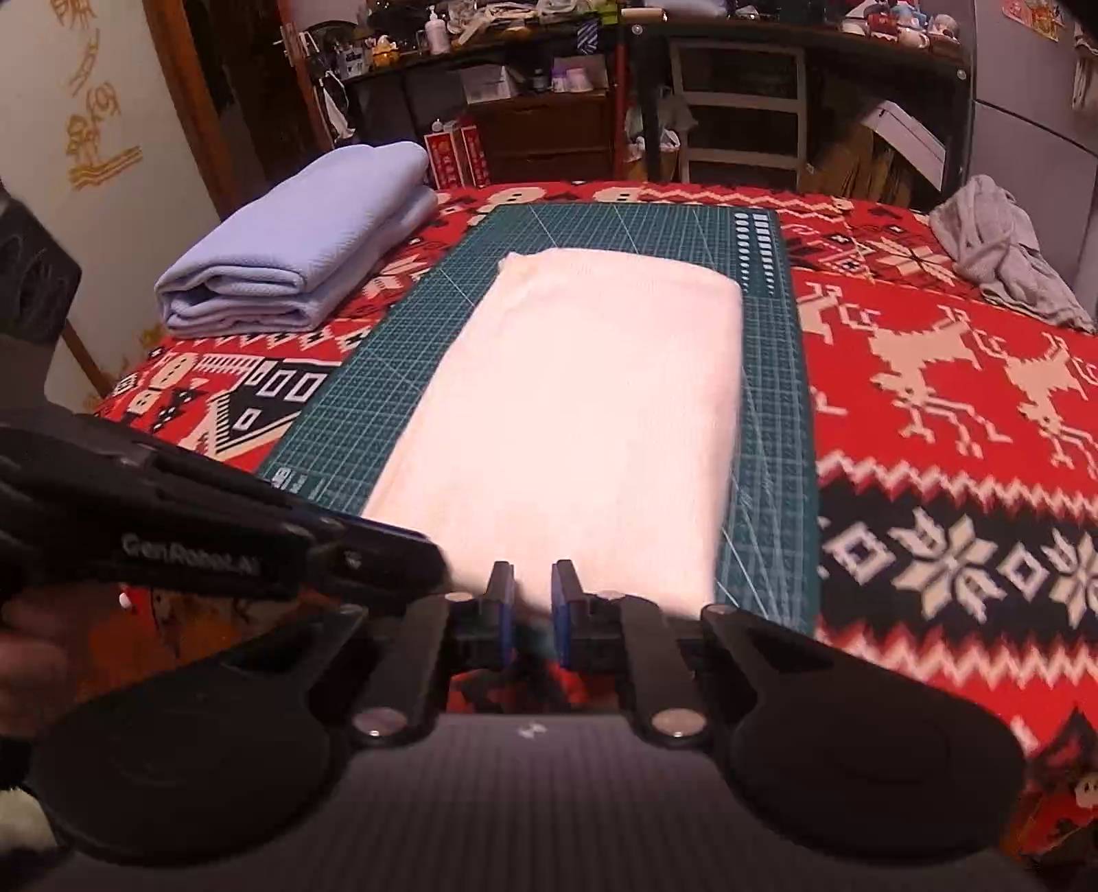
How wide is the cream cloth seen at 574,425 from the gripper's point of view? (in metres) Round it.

Approximately 0.14 m

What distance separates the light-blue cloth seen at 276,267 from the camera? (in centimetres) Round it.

Approximately 36 cm

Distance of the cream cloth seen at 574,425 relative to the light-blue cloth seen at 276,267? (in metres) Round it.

Approximately 0.31 m

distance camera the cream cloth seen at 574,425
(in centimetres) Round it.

Approximately 20 cm

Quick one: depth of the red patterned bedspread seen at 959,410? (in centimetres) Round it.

Approximately 21 cm

